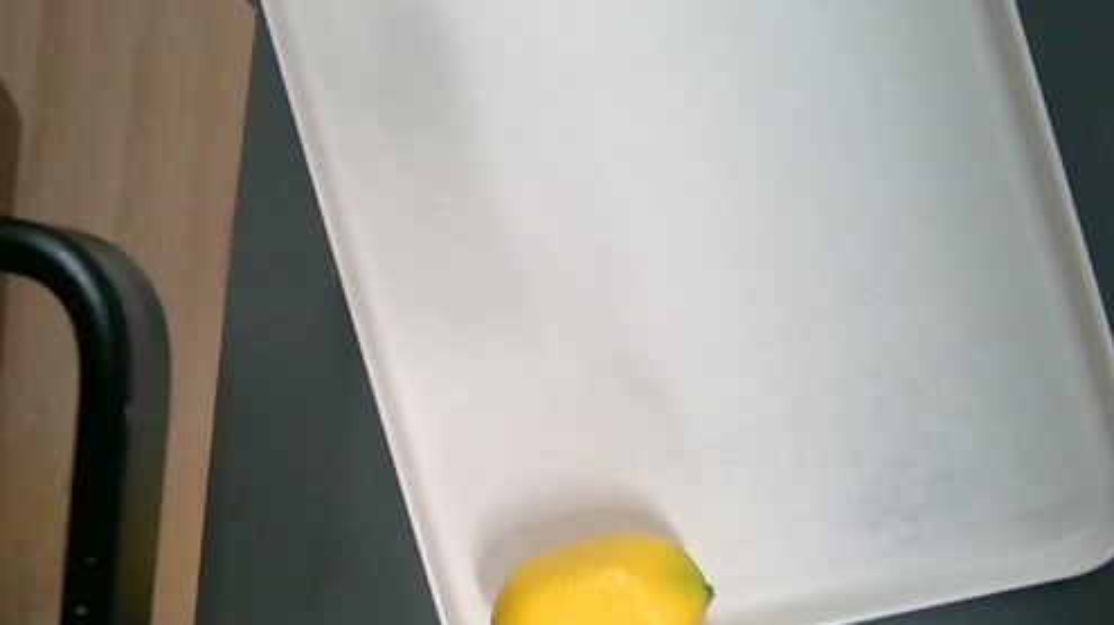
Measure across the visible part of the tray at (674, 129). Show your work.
Real size ~ 27.1 cm
Opposite edges: (348, 296), (1040, 97)
Apparent size = sqrt((1040 - 348)**2 + (296 - 97)**2) = 720 px
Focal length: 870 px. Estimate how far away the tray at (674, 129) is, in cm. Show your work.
Distance = focal length * real size / apparent size = 870 * 27.1 / 720 = 32.7 cm
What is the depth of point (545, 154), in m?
0.35
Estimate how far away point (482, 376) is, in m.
0.36
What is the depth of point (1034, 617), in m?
0.33
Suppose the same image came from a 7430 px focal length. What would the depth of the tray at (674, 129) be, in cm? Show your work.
Distance = focal length * real size / apparent size = 7430 * 27.1 / 720 = 279.7 cm
